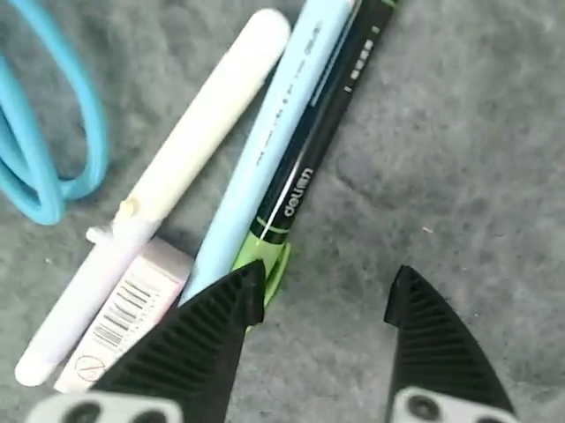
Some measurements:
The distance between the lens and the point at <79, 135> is 4.5in.
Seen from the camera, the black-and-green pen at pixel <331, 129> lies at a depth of 4.3in.
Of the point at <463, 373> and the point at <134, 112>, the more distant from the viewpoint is the point at <134, 112>.
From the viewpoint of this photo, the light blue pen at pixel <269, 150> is 4.3in away.
